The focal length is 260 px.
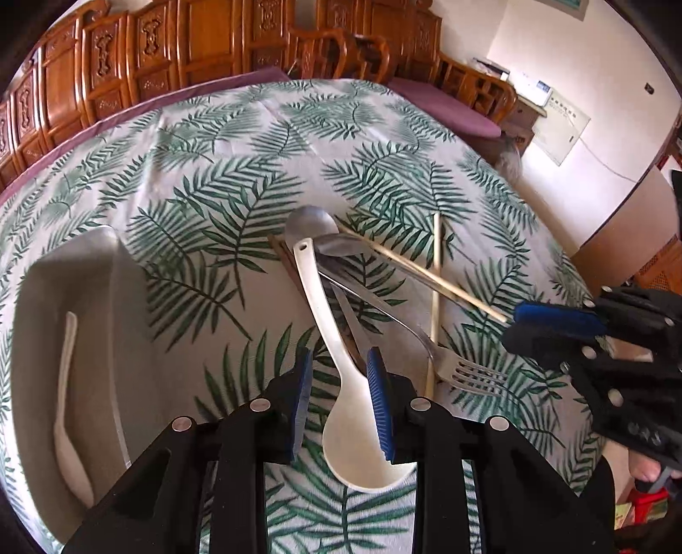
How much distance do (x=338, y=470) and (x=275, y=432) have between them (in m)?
0.071

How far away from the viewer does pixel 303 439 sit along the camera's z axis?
0.444 feet

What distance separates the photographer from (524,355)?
0.107 m

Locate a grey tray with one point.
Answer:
[35,341]

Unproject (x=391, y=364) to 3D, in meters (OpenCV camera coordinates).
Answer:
(0.033, 0.049, 0.167)

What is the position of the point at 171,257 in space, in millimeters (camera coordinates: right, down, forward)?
(-137, -27, 180)

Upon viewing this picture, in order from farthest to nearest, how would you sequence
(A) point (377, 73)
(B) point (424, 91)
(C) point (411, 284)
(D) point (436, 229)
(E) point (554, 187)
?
(E) point (554, 187)
(B) point (424, 91)
(A) point (377, 73)
(D) point (436, 229)
(C) point (411, 284)

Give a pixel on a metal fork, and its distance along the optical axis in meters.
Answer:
(464,375), 0.170 meters

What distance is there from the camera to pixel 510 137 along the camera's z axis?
3.556ft

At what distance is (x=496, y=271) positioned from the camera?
230 mm

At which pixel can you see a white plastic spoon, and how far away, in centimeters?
(341, 362), 14.8 centimeters

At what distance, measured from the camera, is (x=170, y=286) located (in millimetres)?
167

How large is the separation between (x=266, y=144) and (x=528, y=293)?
0.343 meters

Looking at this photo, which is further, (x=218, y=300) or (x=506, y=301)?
(x=506, y=301)

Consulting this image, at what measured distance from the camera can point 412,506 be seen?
119 mm

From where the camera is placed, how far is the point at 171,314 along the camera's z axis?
15.8cm

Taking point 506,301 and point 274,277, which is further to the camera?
point 506,301

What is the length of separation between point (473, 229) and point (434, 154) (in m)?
0.148

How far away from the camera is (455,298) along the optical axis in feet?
0.663

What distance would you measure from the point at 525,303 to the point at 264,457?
147 mm
